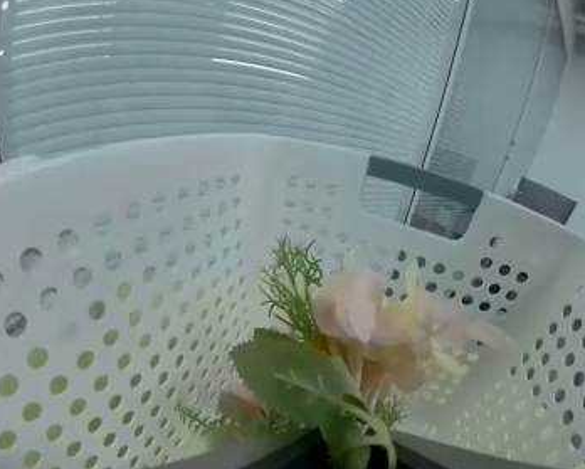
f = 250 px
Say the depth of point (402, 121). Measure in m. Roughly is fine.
0.73 m
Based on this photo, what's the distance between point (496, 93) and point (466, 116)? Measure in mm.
322 mm
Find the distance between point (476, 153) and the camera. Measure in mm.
1093 mm
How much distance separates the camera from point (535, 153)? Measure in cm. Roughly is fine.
180 cm
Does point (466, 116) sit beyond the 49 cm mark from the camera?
yes
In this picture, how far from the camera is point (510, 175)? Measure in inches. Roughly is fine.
62 in
